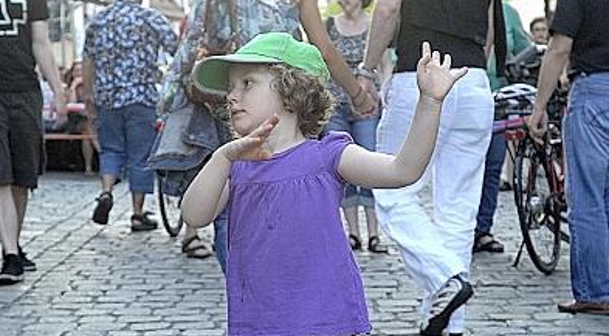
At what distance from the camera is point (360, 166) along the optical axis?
2.76m

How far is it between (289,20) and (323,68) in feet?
6.56

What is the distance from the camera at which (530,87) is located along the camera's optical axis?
7680 millimetres

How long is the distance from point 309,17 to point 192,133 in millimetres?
656

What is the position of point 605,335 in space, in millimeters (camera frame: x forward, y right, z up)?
(5440, 1352, -752)

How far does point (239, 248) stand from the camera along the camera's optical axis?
9.33 feet

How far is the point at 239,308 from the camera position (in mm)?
2822

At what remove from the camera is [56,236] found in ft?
30.1

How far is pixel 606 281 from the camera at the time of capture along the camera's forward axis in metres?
5.85

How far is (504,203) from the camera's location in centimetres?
1079

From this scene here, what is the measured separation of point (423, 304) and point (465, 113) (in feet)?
2.81

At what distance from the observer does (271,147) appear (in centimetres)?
285

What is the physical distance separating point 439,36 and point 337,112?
1.98 metres

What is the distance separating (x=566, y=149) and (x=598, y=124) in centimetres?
23

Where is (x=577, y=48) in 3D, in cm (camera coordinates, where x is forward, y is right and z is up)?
(586, 132, 58)

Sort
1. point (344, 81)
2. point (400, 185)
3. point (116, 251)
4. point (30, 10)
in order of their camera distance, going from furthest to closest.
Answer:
point (116, 251)
point (30, 10)
point (344, 81)
point (400, 185)

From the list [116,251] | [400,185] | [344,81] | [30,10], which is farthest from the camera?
[116,251]

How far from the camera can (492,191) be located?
322 inches

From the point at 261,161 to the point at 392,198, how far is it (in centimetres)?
254

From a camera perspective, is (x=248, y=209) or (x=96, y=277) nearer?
(x=248, y=209)

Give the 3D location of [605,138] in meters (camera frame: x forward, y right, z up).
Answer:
(5.83, 1.45, 0.14)

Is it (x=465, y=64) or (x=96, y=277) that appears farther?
(x=96, y=277)

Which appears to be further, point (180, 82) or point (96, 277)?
point (96, 277)
